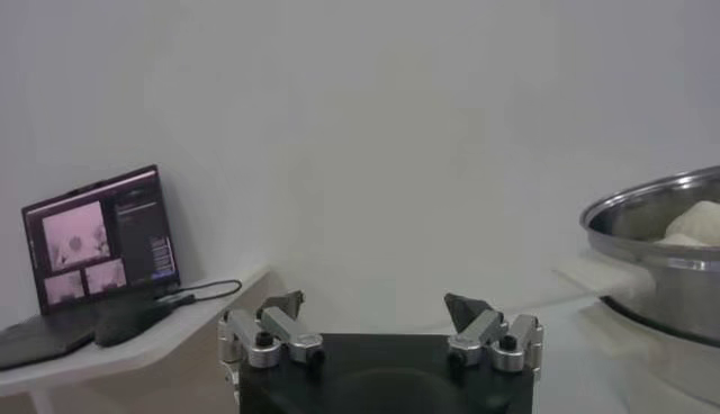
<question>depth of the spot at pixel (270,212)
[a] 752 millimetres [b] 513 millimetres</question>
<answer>[a]</answer>
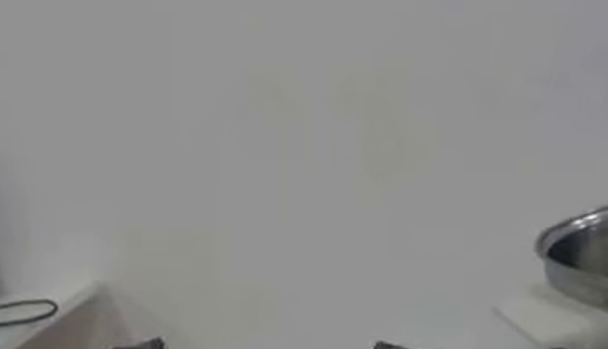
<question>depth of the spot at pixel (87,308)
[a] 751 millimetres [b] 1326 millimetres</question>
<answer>[a]</answer>
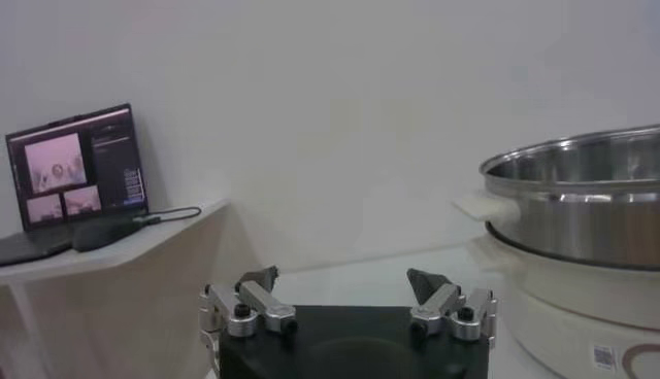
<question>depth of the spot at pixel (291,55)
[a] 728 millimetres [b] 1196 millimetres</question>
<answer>[a]</answer>
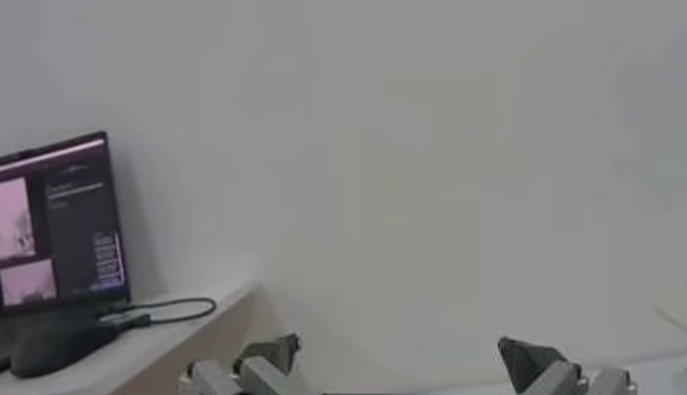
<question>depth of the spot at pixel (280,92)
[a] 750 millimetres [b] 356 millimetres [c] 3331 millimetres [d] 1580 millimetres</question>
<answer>[a]</answer>
